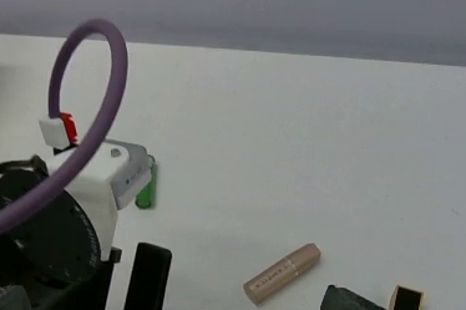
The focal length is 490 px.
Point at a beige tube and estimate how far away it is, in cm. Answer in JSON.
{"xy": [302, 260], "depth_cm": 45.5}
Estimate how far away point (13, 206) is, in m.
0.171
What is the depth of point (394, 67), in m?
0.621
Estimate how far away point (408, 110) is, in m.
0.575
